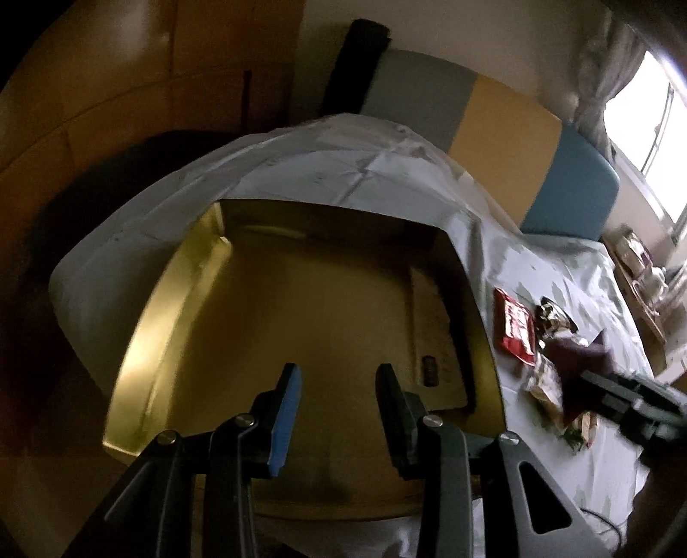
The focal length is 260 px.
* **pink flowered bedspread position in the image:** Pink flowered bedspread not found.
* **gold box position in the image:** (301, 326)
